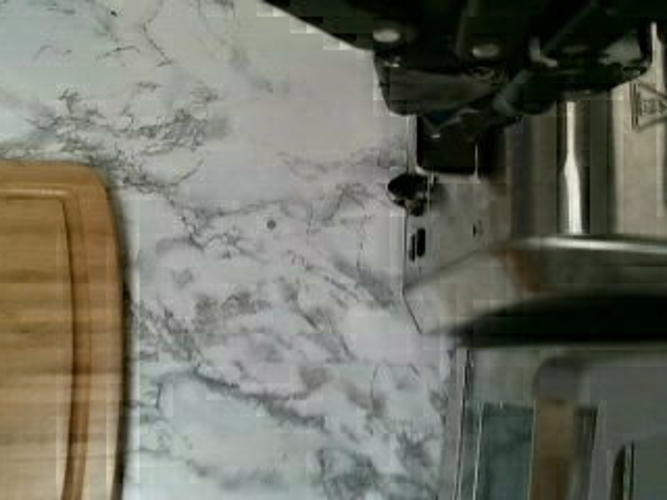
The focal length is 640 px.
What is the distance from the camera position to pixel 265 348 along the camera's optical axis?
397 millimetres

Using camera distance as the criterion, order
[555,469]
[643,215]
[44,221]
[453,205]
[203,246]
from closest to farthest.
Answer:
1. [555,469]
2. [643,215]
3. [453,205]
4. [44,221]
5. [203,246]

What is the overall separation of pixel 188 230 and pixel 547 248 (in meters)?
0.23

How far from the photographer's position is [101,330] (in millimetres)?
367

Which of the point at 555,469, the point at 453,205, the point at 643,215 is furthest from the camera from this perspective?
the point at 453,205

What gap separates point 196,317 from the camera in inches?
15.53

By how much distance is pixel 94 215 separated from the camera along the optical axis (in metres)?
0.38

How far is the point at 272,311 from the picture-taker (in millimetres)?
402

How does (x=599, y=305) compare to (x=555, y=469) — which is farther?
(x=599, y=305)

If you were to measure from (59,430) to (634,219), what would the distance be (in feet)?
1.00

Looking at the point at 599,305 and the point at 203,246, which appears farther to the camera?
the point at 203,246

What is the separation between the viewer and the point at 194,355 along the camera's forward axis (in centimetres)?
39.0

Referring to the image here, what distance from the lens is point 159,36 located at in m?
0.43

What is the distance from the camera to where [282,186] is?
418 mm

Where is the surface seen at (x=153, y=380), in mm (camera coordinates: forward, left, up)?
(383, 107, -77)

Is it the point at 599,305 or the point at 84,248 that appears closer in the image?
the point at 599,305

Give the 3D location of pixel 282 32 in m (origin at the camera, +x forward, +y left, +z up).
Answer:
(0.441, 0.035, 0.149)

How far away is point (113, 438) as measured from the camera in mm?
357

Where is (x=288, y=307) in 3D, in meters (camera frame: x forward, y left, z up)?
(0.404, 0.028, -0.036)

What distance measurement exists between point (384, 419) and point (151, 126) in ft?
0.78

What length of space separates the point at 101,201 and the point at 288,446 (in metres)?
0.18

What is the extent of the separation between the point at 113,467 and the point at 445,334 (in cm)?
19.7

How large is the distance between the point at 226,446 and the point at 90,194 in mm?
169
